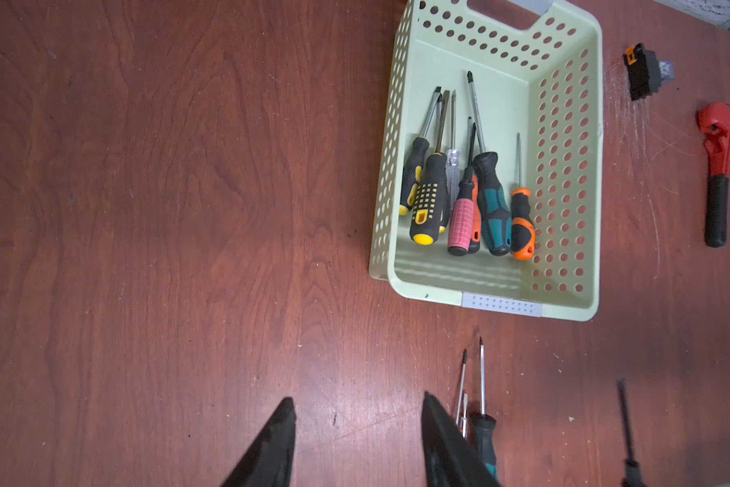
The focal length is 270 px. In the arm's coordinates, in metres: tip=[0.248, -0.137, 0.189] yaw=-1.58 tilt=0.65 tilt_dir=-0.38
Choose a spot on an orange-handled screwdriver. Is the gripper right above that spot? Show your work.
Orange-handled screwdriver: at (522, 246)
Going straight down, the gripper lands at: (314, 326)
Error right in the image ≈ 0.228 m
Error up in the image ≈ 0.078 m
Image right, in the arm's axes = (cos(yaw), sin(yaw)) = (cos(-1.58), sin(-1.58)) = (-0.009, -1.000)
Image up, in the arm's axes = (-sin(yaw), cos(yaw)) = (1.000, -0.009)
Move = error right * image right + error up * image up = 0.228 * (-0.009, -1.000) + 0.078 * (1.000, -0.009) = (0.076, -0.229) m
Goal = tip + move = (0.248, -0.137) + (0.076, -0.229) = (0.324, -0.366) m
Length of the move = sqrt(0.076^2 + (-0.229)^2) = 0.241 m
Lined up (within 0.02 m)? 0.241 >= 0.02, so no
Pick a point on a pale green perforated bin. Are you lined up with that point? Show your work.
Pale green perforated bin: at (535, 68)
Going straight down, the gripper lands at: (314, 326)
Error right in the image ≈ 0.272 m
Error up in the image ≈ 0.296 m
Image right, in the arm's axes = (cos(yaw), sin(yaw)) = (cos(-1.58), sin(-1.58)) = (-0.009, -1.000)
Image up, in the arm's axes = (-sin(yaw), cos(yaw)) = (1.000, -0.009)
Move = error right * image right + error up * image up = 0.272 * (-0.009, -1.000) + 0.296 * (1.000, -0.009) = (0.294, -0.275) m
Goal = tip + move = (0.248, -0.137) + (0.294, -0.275) = (0.542, -0.412) m
Length of the move = sqrt(0.294^2 + (-0.275)^2) = 0.403 m
Lined up (within 0.02 m)? 0.403 >= 0.02, so no
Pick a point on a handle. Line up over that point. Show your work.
Handle: at (430, 208)
Going straight down, the gripper lands at: (314, 326)
Error right in the image ≈ 0.105 m
Error up in the image ≈ 0.106 m
Image right, in the arm's axes = (cos(yaw), sin(yaw)) = (cos(-1.58), sin(-1.58)) = (-0.009, -1.000)
Image up, in the arm's axes = (-sin(yaw), cos(yaw)) = (1.000, -0.009)
Move = error right * image right + error up * image up = 0.105 * (-0.009, -1.000) + 0.106 * (1.000, -0.009) = (0.105, -0.106) m
Goal = tip + move = (0.248, -0.137) + (0.105, -0.106) = (0.353, -0.243) m
Length of the move = sqrt(0.105^2 + (-0.106)^2) = 0.149 m
Lined up before moving (within 0.02 m)? 0.149 >= 0.02, so no
